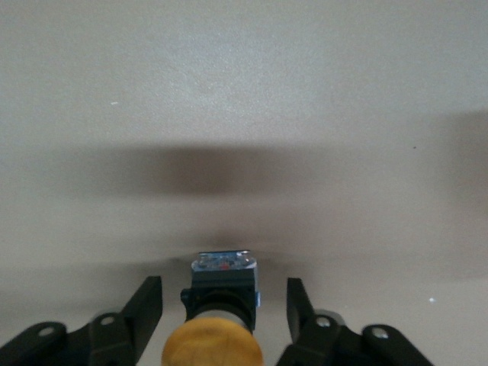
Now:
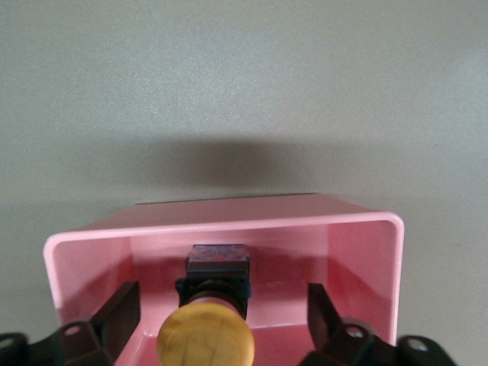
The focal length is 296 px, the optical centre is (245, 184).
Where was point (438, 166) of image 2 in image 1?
out of view
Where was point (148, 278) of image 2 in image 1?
out of view
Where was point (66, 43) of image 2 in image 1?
out of view
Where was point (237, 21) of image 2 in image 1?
out of view
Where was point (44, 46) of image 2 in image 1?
out of view
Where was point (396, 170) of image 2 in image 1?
out of view
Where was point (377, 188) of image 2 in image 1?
out of view
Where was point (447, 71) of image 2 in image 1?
out of view
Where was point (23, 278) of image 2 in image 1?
[456, 186]
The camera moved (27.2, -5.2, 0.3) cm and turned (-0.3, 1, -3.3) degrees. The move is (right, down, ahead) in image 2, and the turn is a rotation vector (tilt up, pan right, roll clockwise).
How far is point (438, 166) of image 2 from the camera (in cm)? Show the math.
Same point in image 1: out of view, so can't triangulate
Depth ~ 19.4 cm
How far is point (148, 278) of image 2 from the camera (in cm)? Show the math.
Same point in image 1: out of view, so can't triangulate
Depth ~ 18.9 cm
